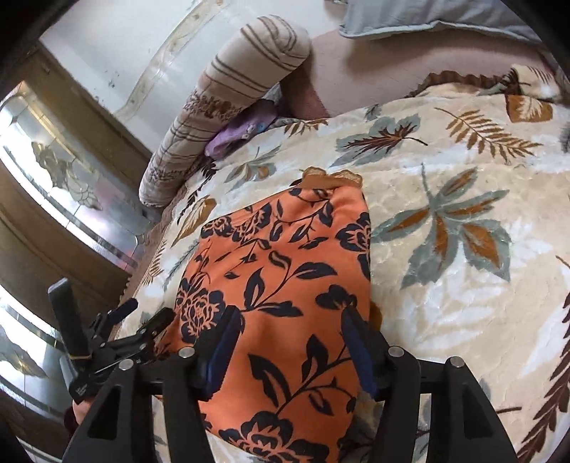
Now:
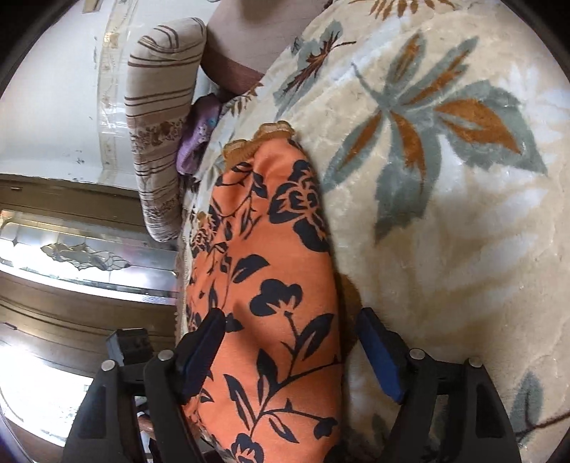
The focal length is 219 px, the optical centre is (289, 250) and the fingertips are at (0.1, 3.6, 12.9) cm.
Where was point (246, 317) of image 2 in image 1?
[309, 307]
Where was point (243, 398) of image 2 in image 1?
[276, 377]
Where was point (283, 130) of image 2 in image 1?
[358, 183]
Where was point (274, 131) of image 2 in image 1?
[354, 180]
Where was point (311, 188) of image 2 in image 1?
[369, 236]
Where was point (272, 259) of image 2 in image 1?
[340, 272]
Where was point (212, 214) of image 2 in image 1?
[265, 212]
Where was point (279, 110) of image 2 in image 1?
[340, 157]
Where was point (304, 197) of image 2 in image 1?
[365, 239]
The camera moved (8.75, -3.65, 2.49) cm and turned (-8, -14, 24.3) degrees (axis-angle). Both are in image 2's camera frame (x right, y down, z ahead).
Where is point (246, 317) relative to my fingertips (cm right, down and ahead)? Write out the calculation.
In image 1: (309, 307)
Lens distortion: small
With the camera's turn undone = (309, 307) rotated by (8, 14, -24.3) degrees = (379, 253)
Disparity in x = 379 − 246 = 133 px
Pixels from centre = 379 − 289 = 90 px
Depth = (focal length × move right − pixels from centre × move ahead) / disparity = (219 × 8.75 − 90 × 2.49) / 133 = (1916.25 − 224.1) / 133 = 1692.15 / 133 = 12.7 cm
Right of the camera ≈ -2.6 cm
Down from the camera ≈ 4.1 cm
From the fingertips = (right, down, depth) − fingertips = (-2.6, 4.1, 12.7) − (0.1, 3.6, 12.9) = (-2.7, 0.5, -0.2) cm
Between the fingers? maybe
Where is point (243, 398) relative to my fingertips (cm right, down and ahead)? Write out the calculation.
In image 1: (276, 377)
Lens distortion: too large to triangulate
Depth by eye ≈ 11.5 cm
Right of the camera ≈ -2.9 cm
Down from the camera ≈ 9.5 cm
From the fingertips = (right, down, depth) − fingertips = (-2.9, 9.5, 11.5) − (0.1, 3.6, 12.9) = (-3.0, 5.9, -1.4) cm
Between the fingers? no
